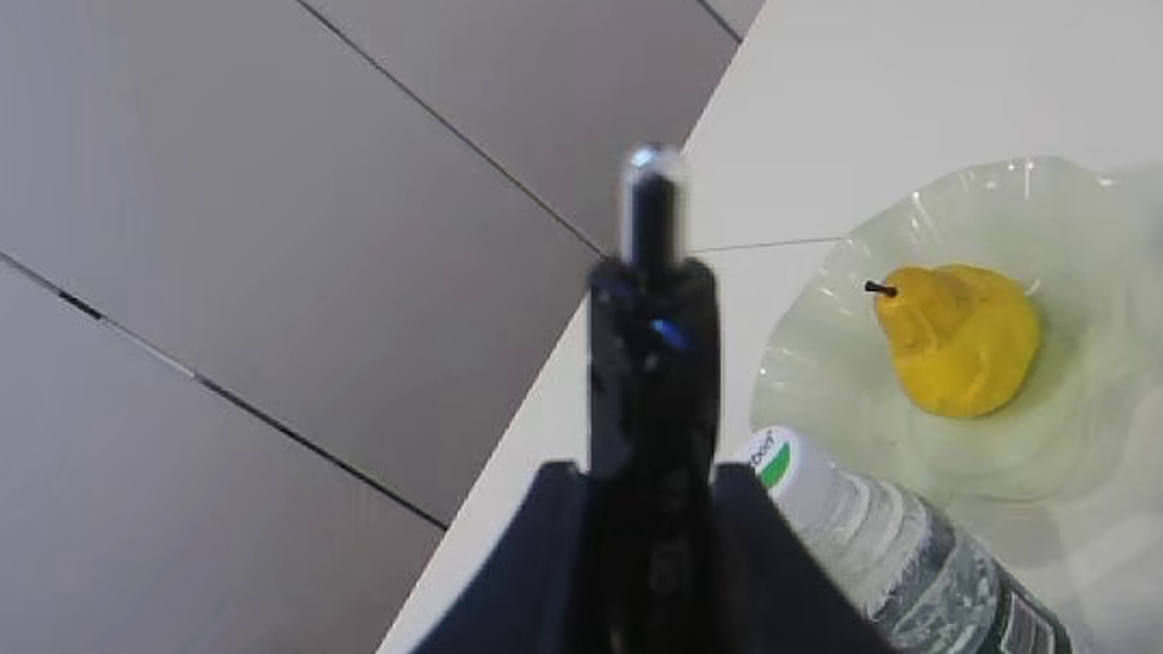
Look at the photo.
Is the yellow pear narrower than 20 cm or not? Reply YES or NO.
YES
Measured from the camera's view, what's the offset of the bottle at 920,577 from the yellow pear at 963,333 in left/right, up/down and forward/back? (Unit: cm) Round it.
6 to the left, then 7 down, then 15 back
